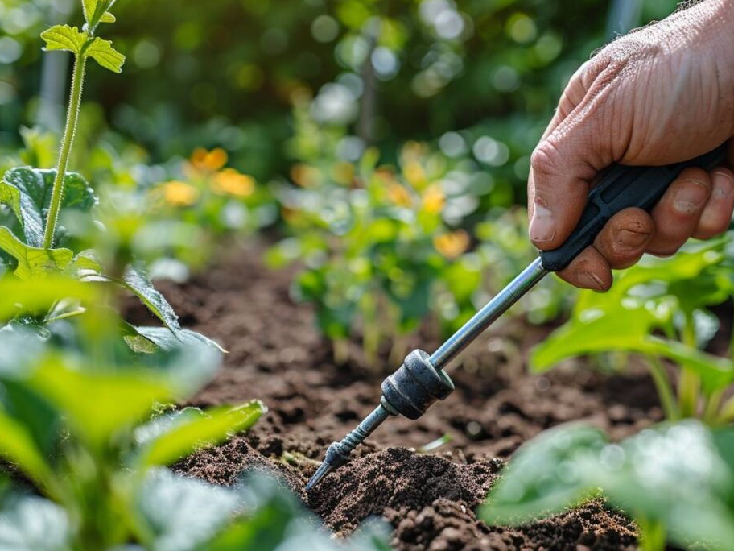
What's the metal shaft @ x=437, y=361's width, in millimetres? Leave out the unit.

7

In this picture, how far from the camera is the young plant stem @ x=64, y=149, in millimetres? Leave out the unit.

504

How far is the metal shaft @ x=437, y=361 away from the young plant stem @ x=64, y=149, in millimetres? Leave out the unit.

173

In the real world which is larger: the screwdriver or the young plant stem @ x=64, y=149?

screwdriver

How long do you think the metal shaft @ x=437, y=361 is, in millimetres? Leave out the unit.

137

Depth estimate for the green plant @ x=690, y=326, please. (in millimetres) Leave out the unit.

702

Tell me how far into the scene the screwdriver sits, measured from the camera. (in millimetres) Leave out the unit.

551

